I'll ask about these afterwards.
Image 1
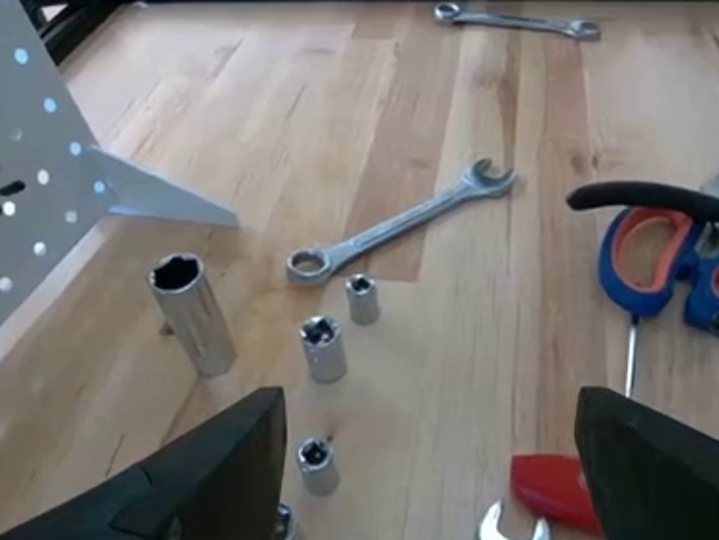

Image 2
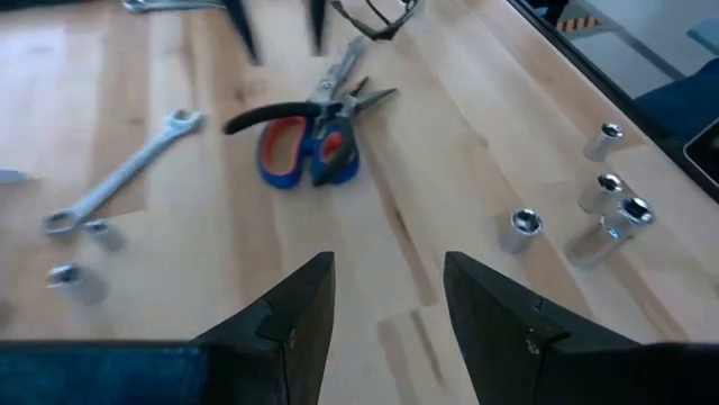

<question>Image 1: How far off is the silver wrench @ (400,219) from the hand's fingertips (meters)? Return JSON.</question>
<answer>{"result_m": 0.226}</answer>
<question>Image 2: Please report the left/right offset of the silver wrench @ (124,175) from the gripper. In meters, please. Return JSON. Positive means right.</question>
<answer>{"right_m": -0.192}</answer>
